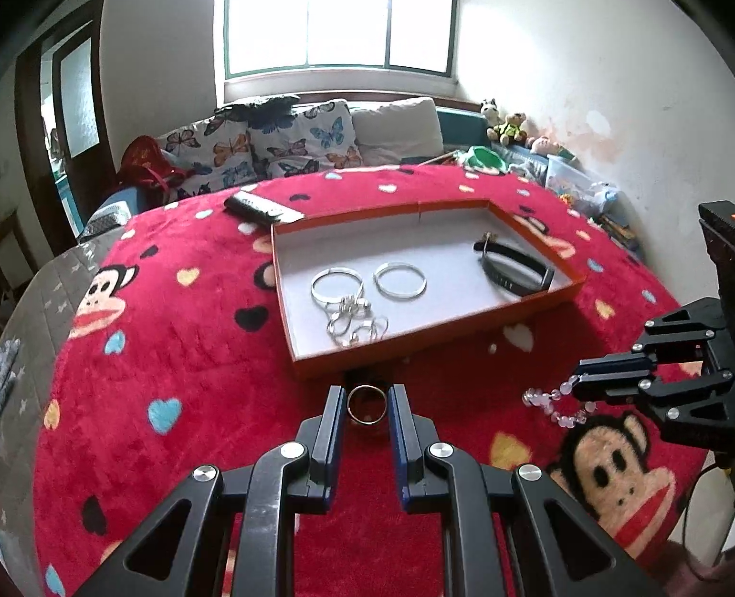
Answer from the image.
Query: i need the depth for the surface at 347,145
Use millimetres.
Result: 1539 millimetres
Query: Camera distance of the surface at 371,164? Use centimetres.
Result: 159 centimetres
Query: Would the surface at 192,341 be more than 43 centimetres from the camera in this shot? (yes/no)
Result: no
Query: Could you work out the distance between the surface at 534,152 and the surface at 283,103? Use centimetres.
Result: 160 centimetres
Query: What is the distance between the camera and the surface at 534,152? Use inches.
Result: 62 inches
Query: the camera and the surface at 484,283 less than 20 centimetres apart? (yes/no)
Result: no
